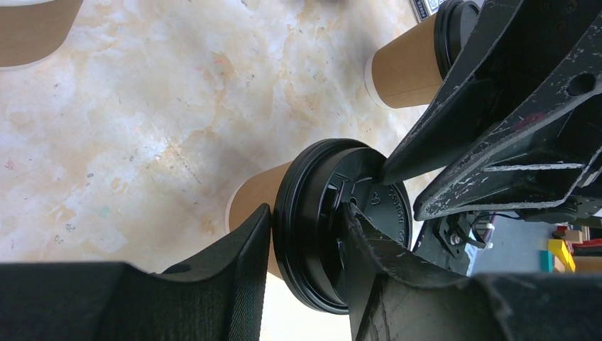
- closest between pixel (409, 183) and pixel (547, 109): pixel (547, 109)
- depth to pixel (143, 45) (centimetres): 18.8
- pixel (271, 158) depth value (centimetres): 24.1
- farther of pixel (52, 25) and pixel (492, 184): pixel (492, 184)
- Euclidean distance pixel (271, 158) to pixel (52, 25) (centimetres): 15.0
- pixel (81, 259) depth estimate (centimetres): 16.0
